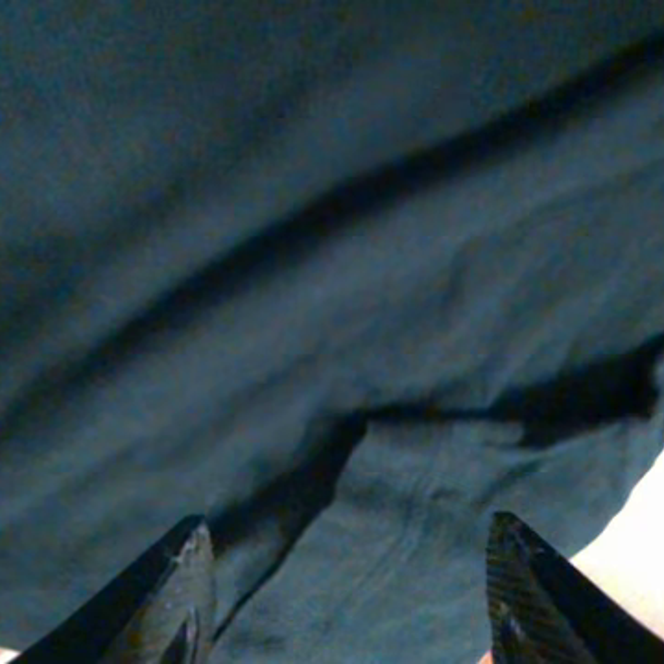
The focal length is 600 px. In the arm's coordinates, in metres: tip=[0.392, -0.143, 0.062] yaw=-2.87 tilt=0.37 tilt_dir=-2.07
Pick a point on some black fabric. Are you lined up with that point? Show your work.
Black fabric: at (312, 270)
Going straight down, the gripper lands at: (282, 408)
Gap right in the image ≈ 0.008 m
Gap up in the image ≈ 0.037 m
Image right, in the arm's axes = (cos(yaw), sin(yaw)) = (cos(-2.87), sin(-2.87)) = (-0.963, -0.268)
Image up, in the arm's axes = (-sin(yaw), cos(yaw)) = (0.268, -0.963)
Move = gap right × image right + gap up × image up = 0.008 × (-0.963, -0.268) + 0.037 × (0.268, -0.963) = (0.002, -0.038) m
Goal = tip + move = (0.392, -0.143) + (0.002, -0.038) = (0.394, -0.181) m
Length of the move = √(0.002² + (-0.038)²) = 0.038 m
Lined up (within 0.02 m)? 0.038 ≥ 0.02, so no
